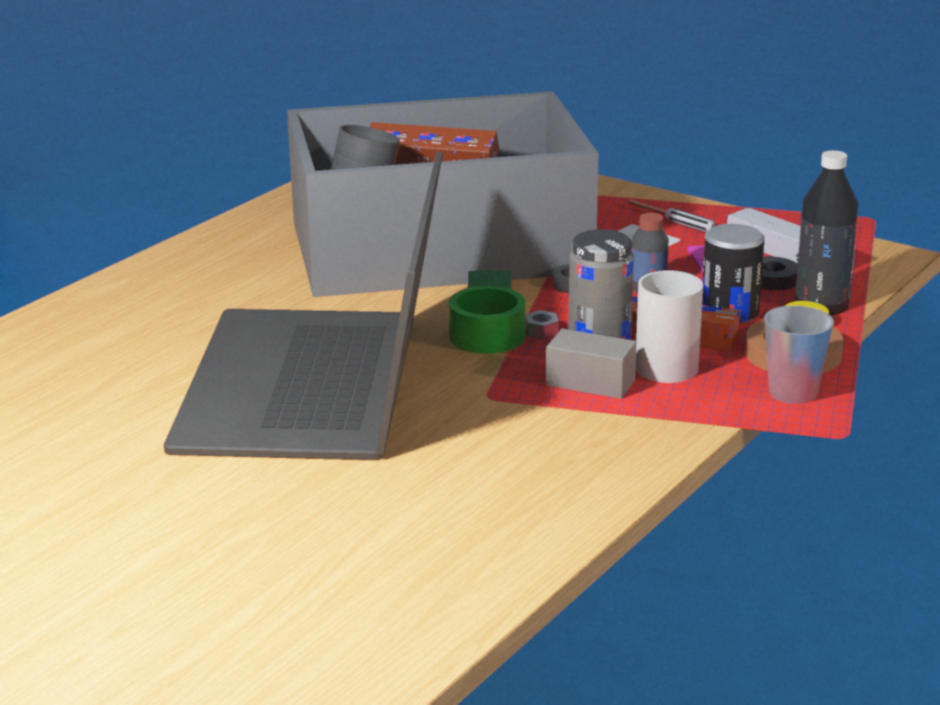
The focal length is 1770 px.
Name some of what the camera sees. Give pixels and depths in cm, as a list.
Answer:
- mug (668, 326): 205.9 cm

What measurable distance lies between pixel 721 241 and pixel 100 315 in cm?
79.4

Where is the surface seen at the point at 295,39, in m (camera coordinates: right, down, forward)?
(-0.614, -1.101, 6.226)

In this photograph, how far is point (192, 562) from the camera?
5.772ft

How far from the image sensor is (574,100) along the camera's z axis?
5596 millimetres

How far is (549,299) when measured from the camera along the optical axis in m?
2.303

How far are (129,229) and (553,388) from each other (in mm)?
2806

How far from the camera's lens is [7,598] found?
1706mm

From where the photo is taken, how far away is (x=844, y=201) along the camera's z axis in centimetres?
219.0

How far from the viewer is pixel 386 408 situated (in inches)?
74.95

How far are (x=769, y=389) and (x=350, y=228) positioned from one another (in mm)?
586

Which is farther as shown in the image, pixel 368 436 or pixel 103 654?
pixel 368 436

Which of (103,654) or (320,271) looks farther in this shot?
(320,271)

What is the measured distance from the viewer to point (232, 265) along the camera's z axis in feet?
7.913

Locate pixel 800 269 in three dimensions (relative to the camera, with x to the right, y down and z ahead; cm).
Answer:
(42.0, -10.5, 224.8)

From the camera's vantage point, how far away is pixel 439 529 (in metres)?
1.809

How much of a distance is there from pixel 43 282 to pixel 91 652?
2880mm

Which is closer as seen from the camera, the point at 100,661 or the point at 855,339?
the point at 100,661
